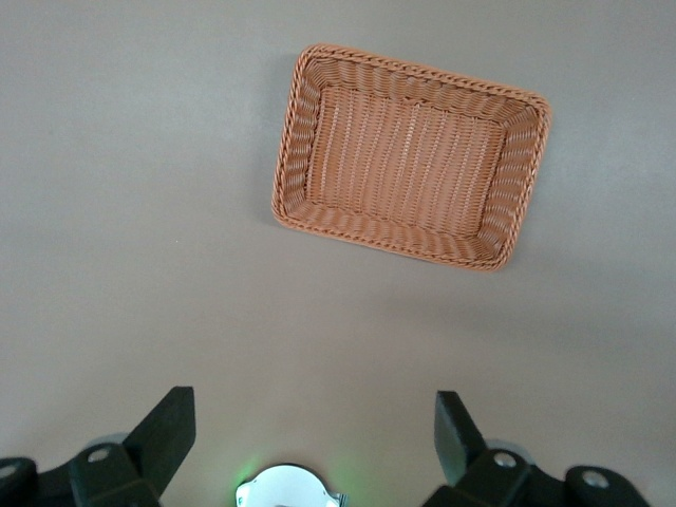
(1) Checking: how far is the spot at (130, 475) from my camera right now?
A: 98 millimeters
B: 38 millimeters
C: 157 millimeters
D: 61 millimeters
Solution: A
(2) how far between the spot at (322, 91) and the spot at (355, 415)
A: 529 millimeters
B: 2276 millimeters
C: 255 millimeters
D: 1097 millimeters
Solution: A
(3) Along the viewing direction, how far away is the spot at (25, 44)?
A: 1026 millimeters
B: 598 millimeters
Solution: B
(4) What's the distance from my viewpoint to the spot at (355, 415)?
A: 3323 millimeters
B: 325 millimeters
C: 706 millimeters
D: 1532 millimeters
Solution: C
(5) What's the camera's distance to the spot at (565, 310)?
A: 652 millimeters
B: 410 millimeters
Solution: A
